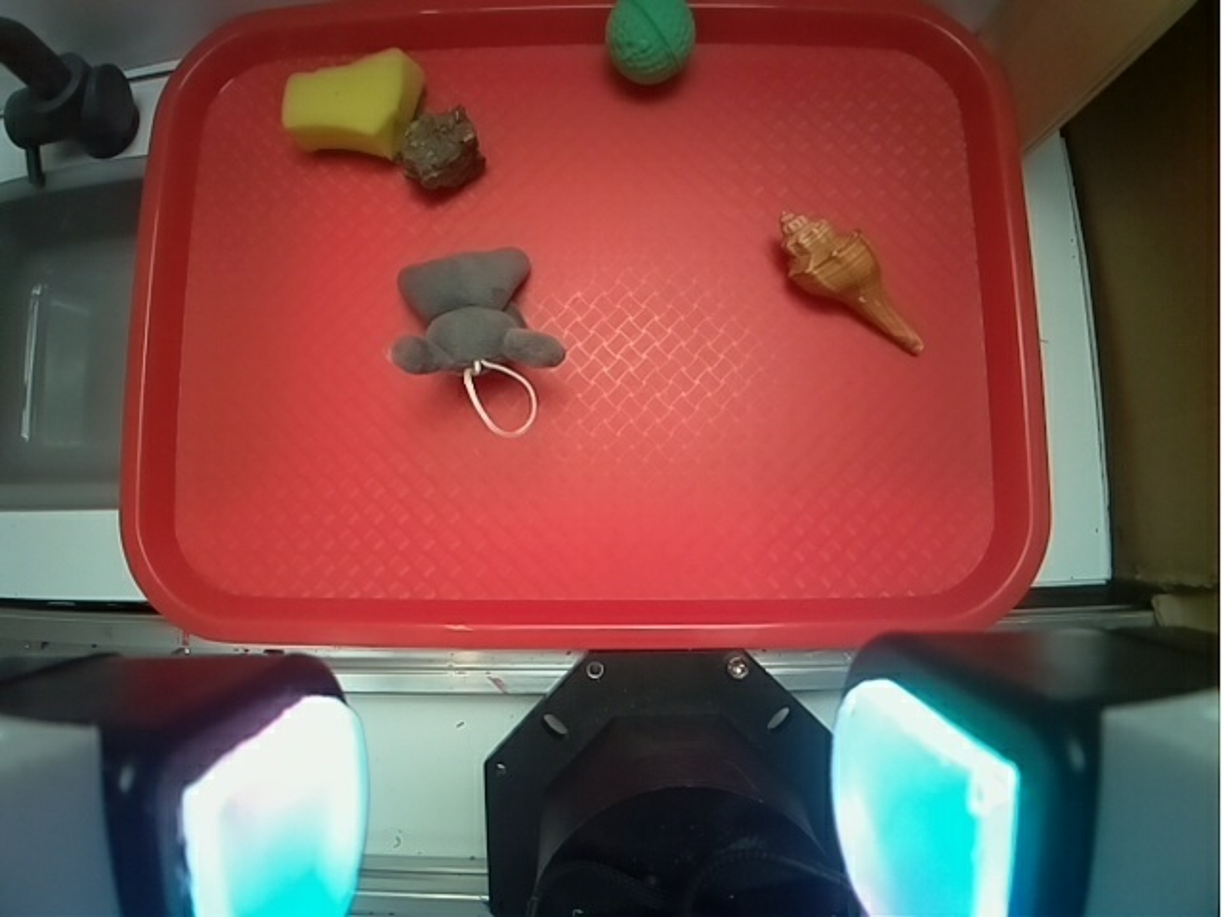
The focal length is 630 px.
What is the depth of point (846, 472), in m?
0.296
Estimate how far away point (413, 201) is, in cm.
30.7
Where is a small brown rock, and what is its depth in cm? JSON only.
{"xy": [442, 148], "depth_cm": 29.1}
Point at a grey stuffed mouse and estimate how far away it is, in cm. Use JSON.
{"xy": [470, 316], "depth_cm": 27.2}
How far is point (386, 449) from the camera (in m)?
0.300
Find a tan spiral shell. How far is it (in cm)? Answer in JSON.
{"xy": [850, 279], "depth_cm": 28.5}
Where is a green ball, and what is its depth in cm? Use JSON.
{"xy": [648, 37], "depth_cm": 28.5}
